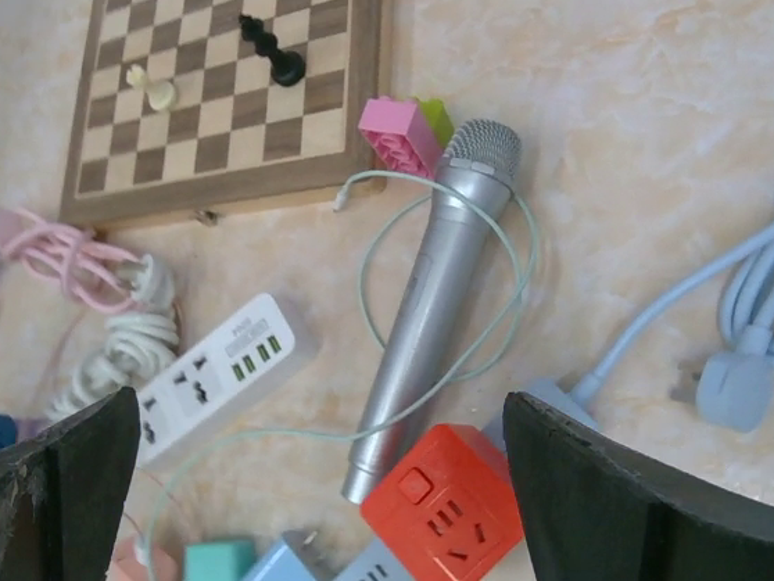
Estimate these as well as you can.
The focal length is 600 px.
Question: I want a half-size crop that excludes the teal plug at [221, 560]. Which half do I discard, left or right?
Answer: left

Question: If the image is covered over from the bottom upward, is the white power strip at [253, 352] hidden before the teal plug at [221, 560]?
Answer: no

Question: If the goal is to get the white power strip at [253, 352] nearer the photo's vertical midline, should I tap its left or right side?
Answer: left

